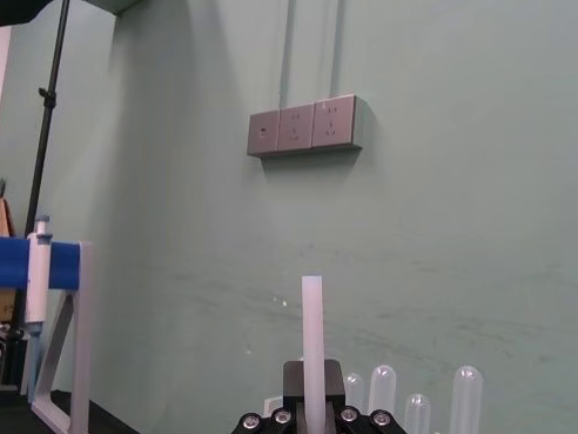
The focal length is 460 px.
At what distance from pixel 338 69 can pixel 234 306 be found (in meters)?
0.519

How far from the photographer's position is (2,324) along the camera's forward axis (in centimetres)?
173.1

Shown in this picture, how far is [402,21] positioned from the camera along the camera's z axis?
77.8 centimetres

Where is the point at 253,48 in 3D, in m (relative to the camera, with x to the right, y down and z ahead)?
(-0.081, -0.379, 1.034)

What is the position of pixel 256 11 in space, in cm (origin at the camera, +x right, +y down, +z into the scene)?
(-7.4, -46.9, 104.4)

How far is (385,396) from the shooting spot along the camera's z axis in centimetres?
27.0

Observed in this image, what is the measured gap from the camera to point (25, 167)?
201.9 cm

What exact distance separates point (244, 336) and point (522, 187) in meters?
0.586

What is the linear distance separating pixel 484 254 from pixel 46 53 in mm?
2062

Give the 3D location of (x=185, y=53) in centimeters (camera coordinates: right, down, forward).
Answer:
(-27.8, -43.7, 122.3)

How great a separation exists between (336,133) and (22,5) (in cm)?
101.2

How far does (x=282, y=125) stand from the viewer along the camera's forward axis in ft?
2.961

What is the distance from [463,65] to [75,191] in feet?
4.441

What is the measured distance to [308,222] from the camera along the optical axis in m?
0.863

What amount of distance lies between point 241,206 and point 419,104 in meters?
0.435

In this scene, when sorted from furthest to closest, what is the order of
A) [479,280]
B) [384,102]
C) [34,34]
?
[34,34], [384,102], [479,280]

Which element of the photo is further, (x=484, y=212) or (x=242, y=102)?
(x=242, y=102)

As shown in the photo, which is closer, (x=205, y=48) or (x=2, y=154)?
(x=205, y=48)

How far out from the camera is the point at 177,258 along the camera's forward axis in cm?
113.0

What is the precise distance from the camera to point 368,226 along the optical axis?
77.4 centimetres

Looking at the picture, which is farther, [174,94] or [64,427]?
[174,94]

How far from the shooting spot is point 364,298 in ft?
2.502

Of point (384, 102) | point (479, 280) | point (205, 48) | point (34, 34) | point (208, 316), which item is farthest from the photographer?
point (34, 34)
